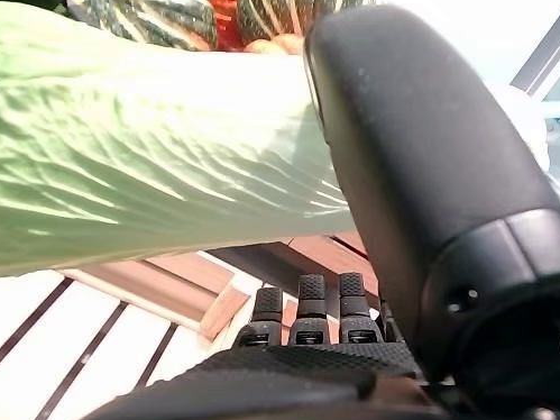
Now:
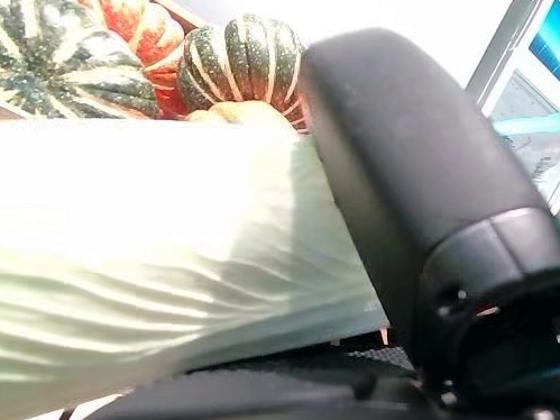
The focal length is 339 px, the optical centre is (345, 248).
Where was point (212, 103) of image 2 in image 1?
[271, 36]
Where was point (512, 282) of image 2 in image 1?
on the gripper
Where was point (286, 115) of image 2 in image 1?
hidden
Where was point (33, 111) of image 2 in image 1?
[98, 23]
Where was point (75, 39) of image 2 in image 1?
out of view
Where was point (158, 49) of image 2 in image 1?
out of view
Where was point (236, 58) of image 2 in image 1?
out of view
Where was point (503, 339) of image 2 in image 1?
on the gripper
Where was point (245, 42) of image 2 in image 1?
out of view
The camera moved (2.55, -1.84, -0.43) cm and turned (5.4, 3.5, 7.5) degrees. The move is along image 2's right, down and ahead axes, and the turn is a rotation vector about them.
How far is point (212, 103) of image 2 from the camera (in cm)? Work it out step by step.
Match in image 1: (271, 36)
Lens distortion: small
With the camera's turn undone = (271, 36) rotated by (-5.4, -3.5, -7.5) degrees = (229, 87)
Shift in x = 229 - 212 = 17 px
Pixels from centre = 229 - 345 = -116 px
Depth = (focal length · move right - pixels from centre · move ahead) / shift = (339 · 2.55 - (-116) · (-0.43)) / 17 = (864.45 - 49.88) / 17 = 814.57 / 17 = 47.9 cm
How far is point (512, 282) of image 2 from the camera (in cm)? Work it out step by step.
Match in image 1: it moves with the camera, so can't triangulate
Depth by eye ≈ 4.9 cm
